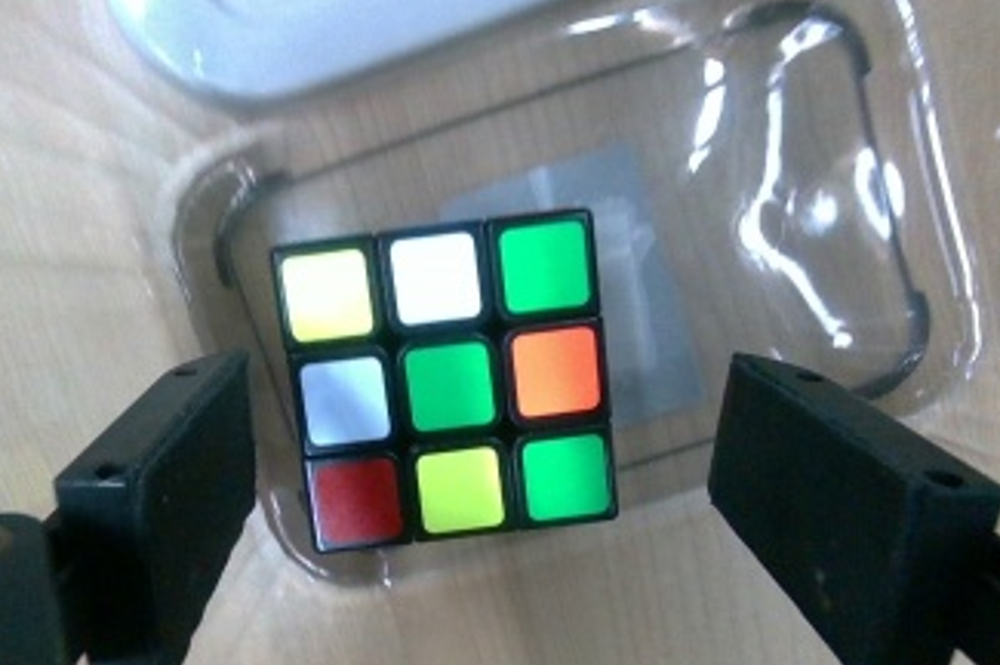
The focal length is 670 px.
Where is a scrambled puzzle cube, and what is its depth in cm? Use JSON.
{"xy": [447, 380], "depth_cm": 11.5}
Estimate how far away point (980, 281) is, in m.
0.17
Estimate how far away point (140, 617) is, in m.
0.07
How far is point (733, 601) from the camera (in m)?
0.19
